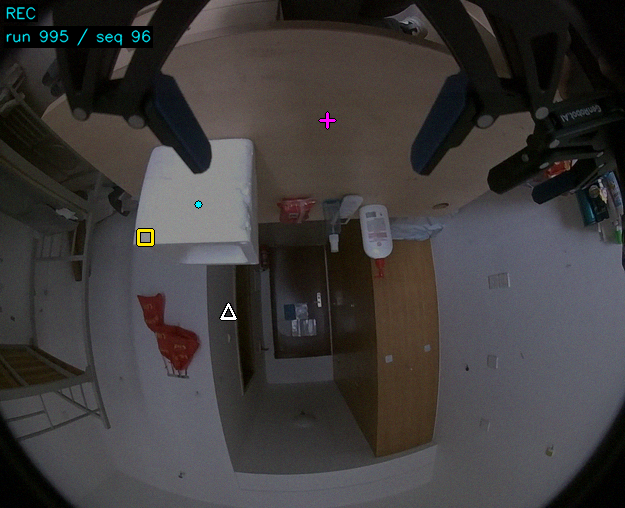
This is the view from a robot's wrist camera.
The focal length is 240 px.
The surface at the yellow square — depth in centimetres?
25.6 cm

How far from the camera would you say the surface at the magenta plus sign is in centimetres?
30.1 cm

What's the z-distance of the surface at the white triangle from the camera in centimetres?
206.2 cm

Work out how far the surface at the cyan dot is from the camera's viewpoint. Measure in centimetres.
27.9 cm

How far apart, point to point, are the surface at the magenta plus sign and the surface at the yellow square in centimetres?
29.1 cm

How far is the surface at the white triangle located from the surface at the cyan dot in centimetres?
201.2 cm

